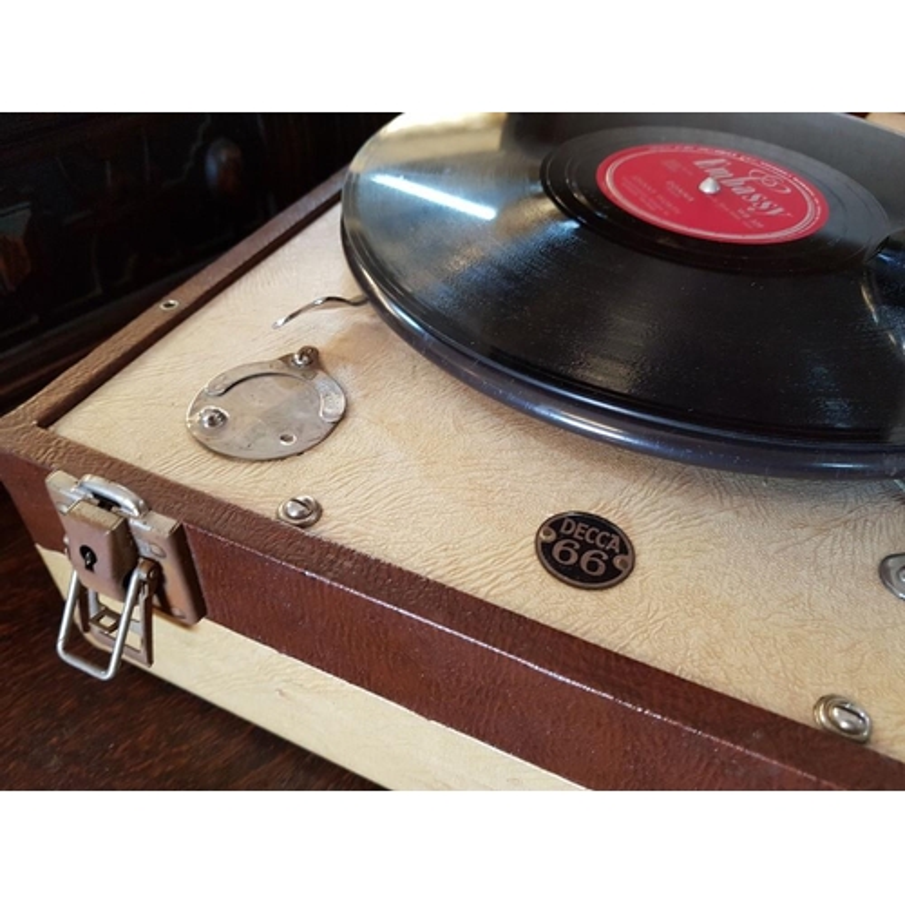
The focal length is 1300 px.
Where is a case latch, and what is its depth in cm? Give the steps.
Position in the image: (120, 571)
Edges: (100, 478), (140, 663)
Size in the image = √((140 − 100)² + (663 − 478)²) = 189 px
True size ≈ 5.1 cm
Distance from the camera = focal length × true size / size in the image = 1300 × 5.1 / 189 = 35.1 cm
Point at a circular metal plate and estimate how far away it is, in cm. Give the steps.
Position in the image: (266, 409)
Edges: (187, 426), (342, 393)
Size in the image = √((342 − 187)² + (426 − 393)²) = 158 px
True size ≈ 4.6 cm
Distance from the camera = focal length × true size / size in the image = 1300 × 4.6 / 158 = 37.8 cm
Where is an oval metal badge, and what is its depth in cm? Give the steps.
Position in the image: (585, 551)
Edges: (538, 534), (632, 567)
Size in the image = √((632 − 538)² + (567 − 534)²) = 100 px
True size ≈ 2.6 cm
Distance from the camera = focal length × true size / size in the image = 1300 × 2.6 / 100 = 33.8 cm
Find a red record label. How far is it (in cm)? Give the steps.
Position in the image: (712, 194)
Edges: (598, 172), (828, 214)
Size in the image = √((828 − 598)² + (214 − 172)²) = 234 px
True size ≈ 7.9 cm
Distance from the camera = focal length × true size / size in the image = 1300 × 7.9 / 234 = 43.9 cm
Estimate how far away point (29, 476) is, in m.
0.361
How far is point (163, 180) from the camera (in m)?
0.503
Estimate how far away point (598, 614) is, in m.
0.327
